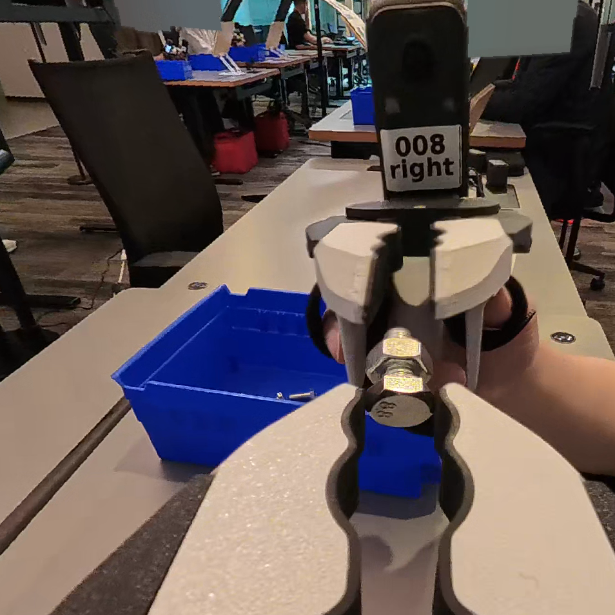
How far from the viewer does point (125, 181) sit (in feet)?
4.839

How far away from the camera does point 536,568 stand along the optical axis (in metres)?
0.066

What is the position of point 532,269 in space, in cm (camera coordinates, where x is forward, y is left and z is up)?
(101.4, -45.6, 7.2)

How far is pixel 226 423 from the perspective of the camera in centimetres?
46.7

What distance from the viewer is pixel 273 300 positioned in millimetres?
642

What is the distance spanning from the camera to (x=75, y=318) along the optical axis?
2542 mm

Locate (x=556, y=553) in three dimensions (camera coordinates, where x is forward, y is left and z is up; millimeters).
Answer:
(68, -38, -37)

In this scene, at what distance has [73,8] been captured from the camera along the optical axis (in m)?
2.746

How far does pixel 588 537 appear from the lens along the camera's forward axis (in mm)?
70

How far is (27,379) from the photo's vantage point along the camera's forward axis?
69.7 centimetres

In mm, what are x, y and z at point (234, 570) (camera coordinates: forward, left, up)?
(72, 10, -38)

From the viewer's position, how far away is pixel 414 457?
16.51 inches

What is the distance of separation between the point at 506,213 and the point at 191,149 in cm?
161.5
